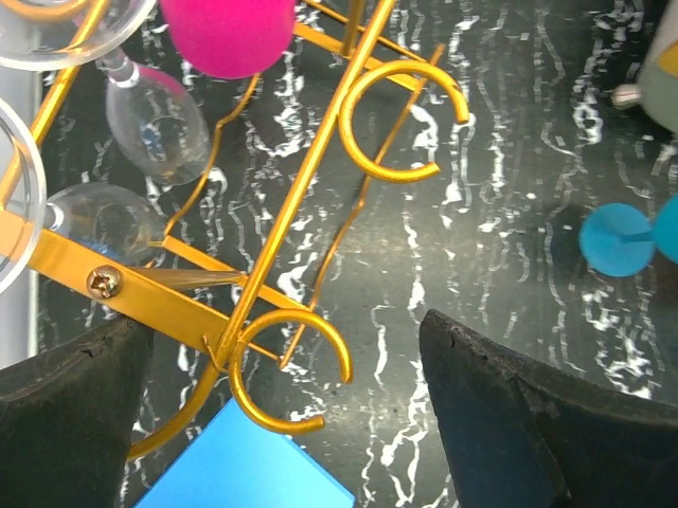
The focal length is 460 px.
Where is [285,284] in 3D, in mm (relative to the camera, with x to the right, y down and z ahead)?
(-55, 30, 457)

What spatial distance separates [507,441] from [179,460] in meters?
0.424

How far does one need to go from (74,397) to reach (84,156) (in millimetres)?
429

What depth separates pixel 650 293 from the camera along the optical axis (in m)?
0.495

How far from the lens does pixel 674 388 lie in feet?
1.619

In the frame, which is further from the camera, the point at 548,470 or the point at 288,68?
the point at 288,68

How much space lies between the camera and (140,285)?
0.142 m

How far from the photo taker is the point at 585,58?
49.8 cm

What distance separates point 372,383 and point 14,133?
15.71 inches

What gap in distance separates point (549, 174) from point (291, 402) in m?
0.350

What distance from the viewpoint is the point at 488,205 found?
1.581 ft

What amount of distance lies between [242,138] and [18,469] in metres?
0.421

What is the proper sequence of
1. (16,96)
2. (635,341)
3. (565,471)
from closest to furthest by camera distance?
(565,471) < (16,96) < (635,341)

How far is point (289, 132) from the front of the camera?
46.4cm

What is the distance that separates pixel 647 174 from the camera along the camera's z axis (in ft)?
1.640

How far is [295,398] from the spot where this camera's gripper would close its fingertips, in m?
0.332

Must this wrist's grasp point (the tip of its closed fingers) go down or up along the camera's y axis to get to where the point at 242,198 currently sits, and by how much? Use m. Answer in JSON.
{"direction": "up", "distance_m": 0.075}

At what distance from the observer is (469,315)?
18.72 inches

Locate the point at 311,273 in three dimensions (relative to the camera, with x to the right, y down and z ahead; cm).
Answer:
(-2.8, 2.0, 46.1)

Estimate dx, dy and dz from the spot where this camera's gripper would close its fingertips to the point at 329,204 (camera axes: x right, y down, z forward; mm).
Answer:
(7, -69, 316)

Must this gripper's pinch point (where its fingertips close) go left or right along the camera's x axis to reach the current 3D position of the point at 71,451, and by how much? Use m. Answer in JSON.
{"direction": "left", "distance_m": 0.036}

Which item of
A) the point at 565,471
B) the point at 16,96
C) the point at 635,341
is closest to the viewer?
the point at 565,471

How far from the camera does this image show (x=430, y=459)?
46.6 centimetres

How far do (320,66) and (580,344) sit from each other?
38.7 centimetres

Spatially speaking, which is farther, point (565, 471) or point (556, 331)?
point (556, 331)

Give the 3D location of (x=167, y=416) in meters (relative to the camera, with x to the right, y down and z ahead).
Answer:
(-0.171, 0.163, 0.440)

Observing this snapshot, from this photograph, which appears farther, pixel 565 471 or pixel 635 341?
pixel 635 341
